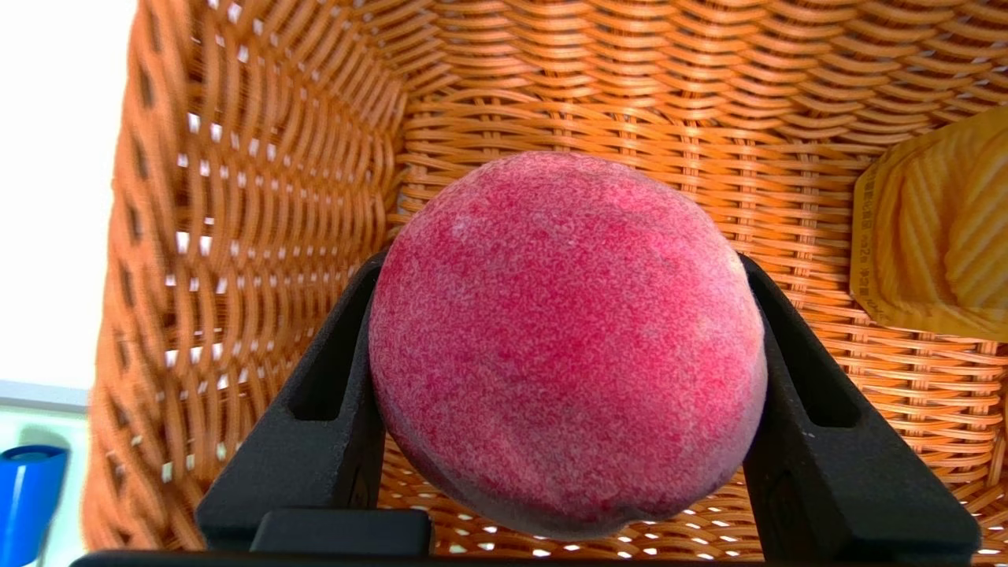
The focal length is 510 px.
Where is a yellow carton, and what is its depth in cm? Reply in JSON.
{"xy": [938, 253], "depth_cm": 13.9}
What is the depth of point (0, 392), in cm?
19.2
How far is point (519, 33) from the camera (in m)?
0.16
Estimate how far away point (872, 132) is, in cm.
17.3
